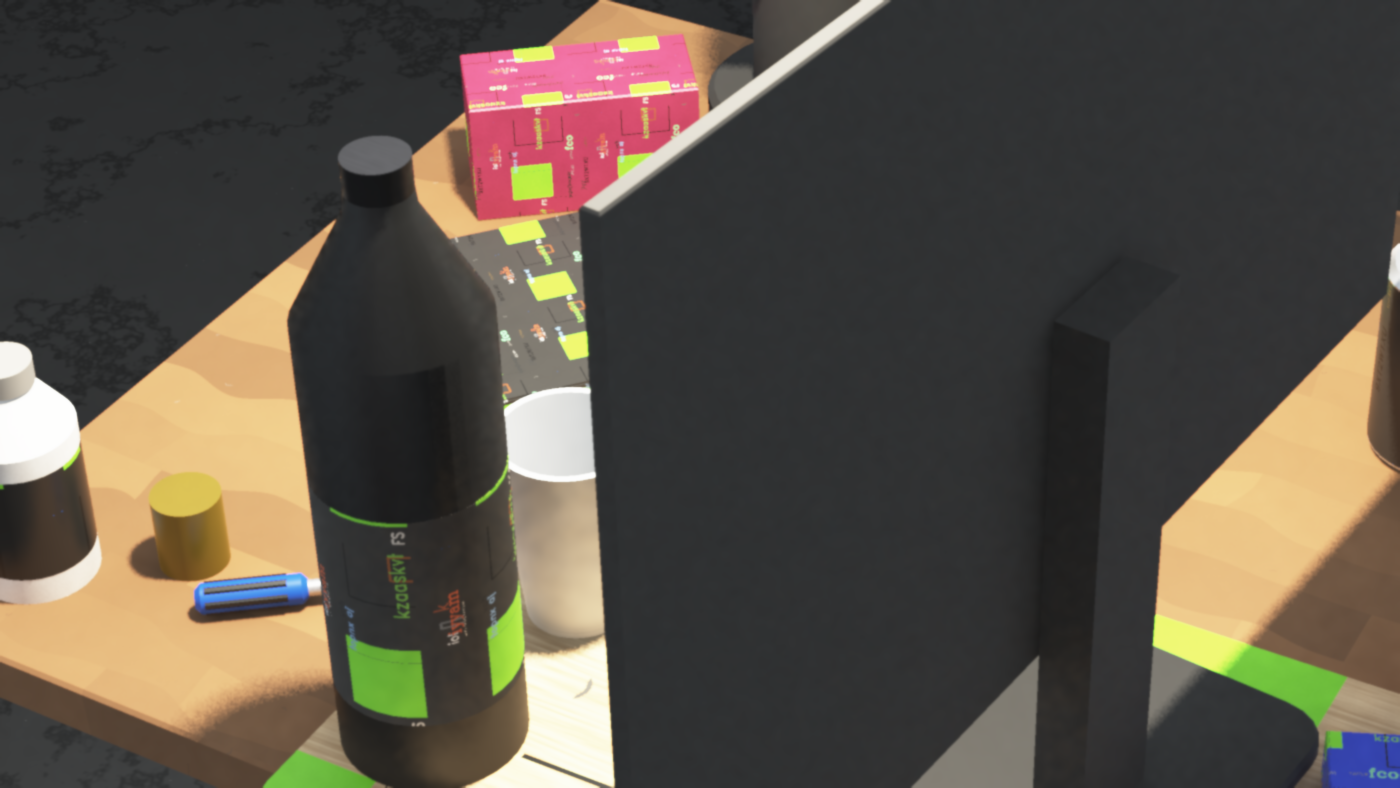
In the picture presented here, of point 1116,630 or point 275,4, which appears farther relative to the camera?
point 275,4

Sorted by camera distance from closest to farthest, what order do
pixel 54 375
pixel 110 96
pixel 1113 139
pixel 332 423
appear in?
pixel 1113 139 < pixel 332 423 < pixel 54 375 < pixel 110 96

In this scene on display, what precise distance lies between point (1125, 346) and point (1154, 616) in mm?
171

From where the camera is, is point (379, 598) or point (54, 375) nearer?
point (379, 598)

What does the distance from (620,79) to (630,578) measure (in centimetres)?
80.0

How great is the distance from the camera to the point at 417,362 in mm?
1293

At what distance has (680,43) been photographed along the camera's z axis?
182.2 centimetres

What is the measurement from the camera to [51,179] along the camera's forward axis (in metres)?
3.54

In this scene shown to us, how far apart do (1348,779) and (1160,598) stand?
172 millimetres

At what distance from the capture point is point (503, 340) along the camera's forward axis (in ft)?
5.48

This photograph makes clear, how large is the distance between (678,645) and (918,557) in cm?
16.2

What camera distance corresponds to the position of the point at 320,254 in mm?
1307

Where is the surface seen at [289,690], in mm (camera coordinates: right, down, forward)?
(-193, 140, 1489)

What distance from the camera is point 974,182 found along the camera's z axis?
1.13 m

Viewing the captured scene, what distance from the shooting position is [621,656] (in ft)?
3.42

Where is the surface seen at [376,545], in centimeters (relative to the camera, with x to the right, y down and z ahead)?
(-13.8, 6.5, 134.7)

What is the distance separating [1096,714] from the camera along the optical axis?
1.34 m
